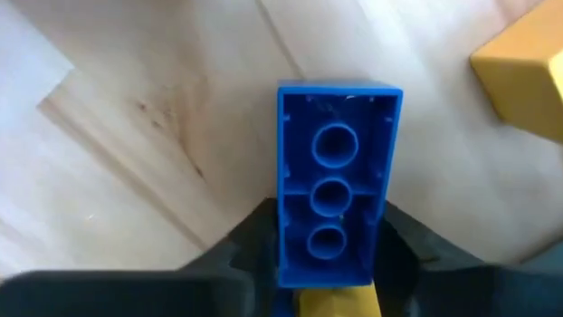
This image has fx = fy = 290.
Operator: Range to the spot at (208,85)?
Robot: ~3.7 in
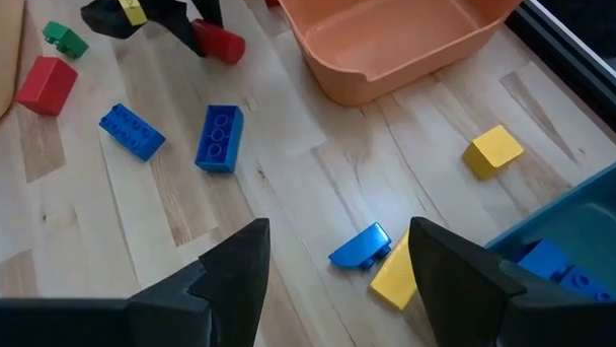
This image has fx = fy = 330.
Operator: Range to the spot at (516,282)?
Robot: ~2.5 in
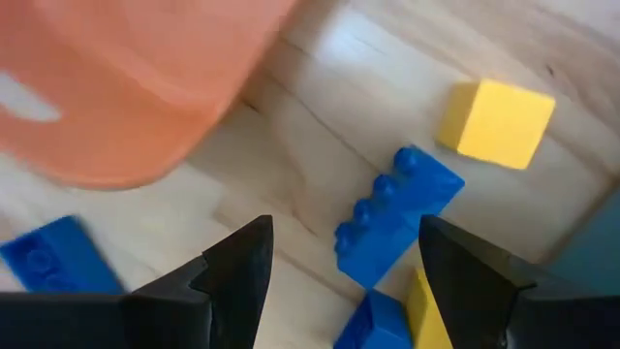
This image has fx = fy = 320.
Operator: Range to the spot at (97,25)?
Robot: ~5.8 in
